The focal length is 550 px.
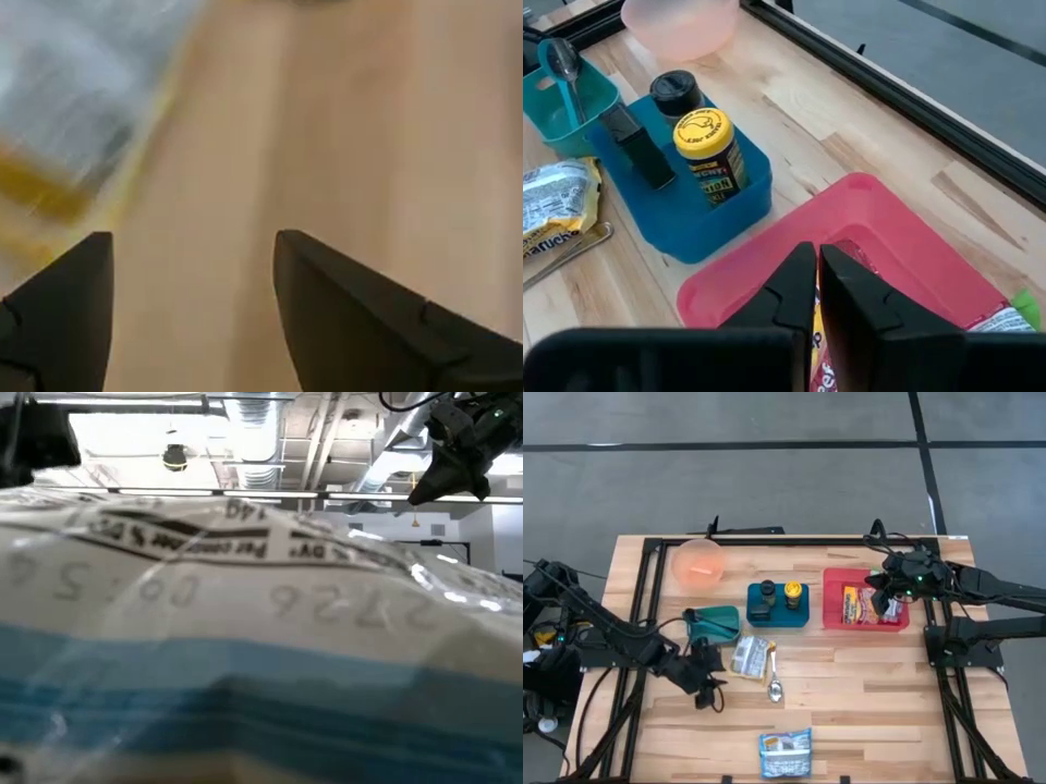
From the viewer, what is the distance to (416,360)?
67mm

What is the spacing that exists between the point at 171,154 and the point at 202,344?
0.061 m

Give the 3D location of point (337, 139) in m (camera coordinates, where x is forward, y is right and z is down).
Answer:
(0.202, 0.026, -0.020)

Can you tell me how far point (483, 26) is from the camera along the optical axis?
0.235 meters

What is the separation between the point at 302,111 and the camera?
0.200m

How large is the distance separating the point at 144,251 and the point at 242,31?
0.287ft

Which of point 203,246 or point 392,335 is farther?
point 203,246

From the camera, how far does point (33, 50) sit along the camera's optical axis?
0.417 feet

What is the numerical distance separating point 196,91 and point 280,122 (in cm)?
3.1

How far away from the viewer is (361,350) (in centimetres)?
7.8

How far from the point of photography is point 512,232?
0.216 m

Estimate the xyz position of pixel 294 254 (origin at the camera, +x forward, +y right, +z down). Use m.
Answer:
(0.099, 0.005, 0.010)

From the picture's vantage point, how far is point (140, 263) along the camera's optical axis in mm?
169

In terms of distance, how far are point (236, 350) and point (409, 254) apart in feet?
0.225

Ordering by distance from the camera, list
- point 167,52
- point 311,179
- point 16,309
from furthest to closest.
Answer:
point 311,179
point 167,52
point 16,309

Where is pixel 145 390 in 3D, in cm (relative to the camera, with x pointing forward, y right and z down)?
(16.2, -3.4, 5.7)

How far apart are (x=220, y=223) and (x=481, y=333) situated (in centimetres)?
11.4

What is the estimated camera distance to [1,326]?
0.063 m

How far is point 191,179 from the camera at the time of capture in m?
0.181

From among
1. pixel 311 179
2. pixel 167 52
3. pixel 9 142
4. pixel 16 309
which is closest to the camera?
pixel 16 309

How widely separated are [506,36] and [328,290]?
0.624 ft

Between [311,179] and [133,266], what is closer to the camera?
[133,266]

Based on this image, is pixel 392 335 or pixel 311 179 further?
pixel 311 179
